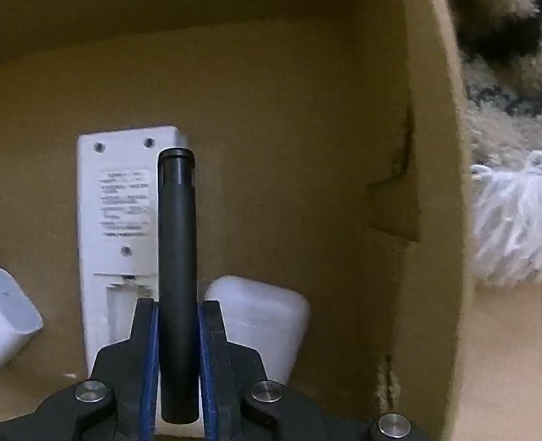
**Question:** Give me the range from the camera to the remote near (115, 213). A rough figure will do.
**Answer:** about 0.16 m

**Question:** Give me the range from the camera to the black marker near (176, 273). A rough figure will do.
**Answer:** about 0.12 m

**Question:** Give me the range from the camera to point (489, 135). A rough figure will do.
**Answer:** about 0.16 m

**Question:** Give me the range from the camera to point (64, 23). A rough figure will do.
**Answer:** about 0.15 m

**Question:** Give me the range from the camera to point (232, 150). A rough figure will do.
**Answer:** about 0.17 m

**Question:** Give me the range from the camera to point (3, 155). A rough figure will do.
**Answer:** about 0.18 m

